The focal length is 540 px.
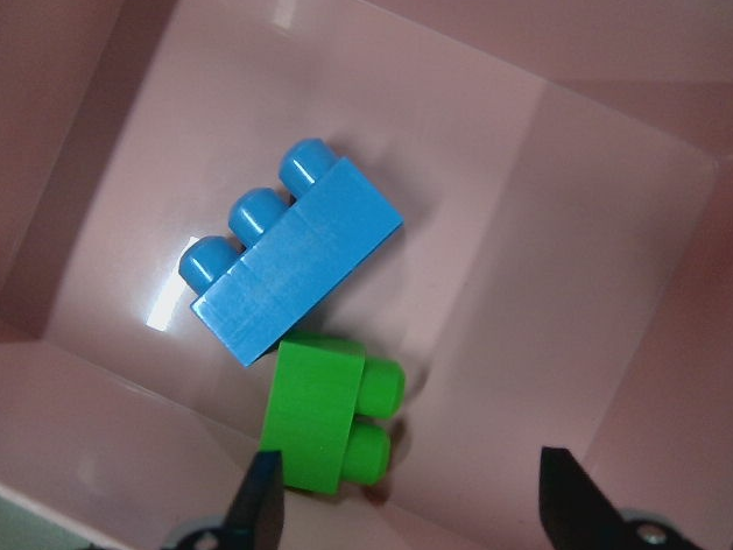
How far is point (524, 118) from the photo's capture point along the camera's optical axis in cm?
26.2

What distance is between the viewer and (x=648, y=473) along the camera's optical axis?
0.723 ft

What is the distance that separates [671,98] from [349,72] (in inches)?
5.80

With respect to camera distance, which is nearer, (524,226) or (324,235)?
(324,235)

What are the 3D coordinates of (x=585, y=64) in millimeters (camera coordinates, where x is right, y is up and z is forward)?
(98, 94, 242)

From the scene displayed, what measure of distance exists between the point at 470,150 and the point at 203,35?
144 millimetres

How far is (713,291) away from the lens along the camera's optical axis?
0.749ft

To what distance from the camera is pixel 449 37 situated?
26.3 centimetres

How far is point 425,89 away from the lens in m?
0.26

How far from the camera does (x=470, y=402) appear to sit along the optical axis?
0.881 feet

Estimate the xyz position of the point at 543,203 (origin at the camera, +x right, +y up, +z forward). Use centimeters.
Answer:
(8.6, 3.5, 26.3)

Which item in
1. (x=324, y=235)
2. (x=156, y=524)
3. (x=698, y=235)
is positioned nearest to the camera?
(x=156, y=524)

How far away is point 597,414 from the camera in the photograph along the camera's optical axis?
26.5 centimetres

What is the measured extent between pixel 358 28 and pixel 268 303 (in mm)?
141

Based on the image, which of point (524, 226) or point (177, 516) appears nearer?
point (177, 516)

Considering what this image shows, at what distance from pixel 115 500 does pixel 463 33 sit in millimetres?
245

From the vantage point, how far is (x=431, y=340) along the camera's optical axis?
0.27 meters

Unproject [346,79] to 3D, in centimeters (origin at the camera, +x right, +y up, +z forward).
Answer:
(-1.0, 9.6, 26.6)

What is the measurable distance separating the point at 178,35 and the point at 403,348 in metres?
0.19

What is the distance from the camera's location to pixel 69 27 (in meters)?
0.25

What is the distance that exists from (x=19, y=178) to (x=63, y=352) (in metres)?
0.09

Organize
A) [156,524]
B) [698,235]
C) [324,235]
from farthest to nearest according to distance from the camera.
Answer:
[698,235] > [324,235] > [156,524]

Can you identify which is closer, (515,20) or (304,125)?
(515,20)
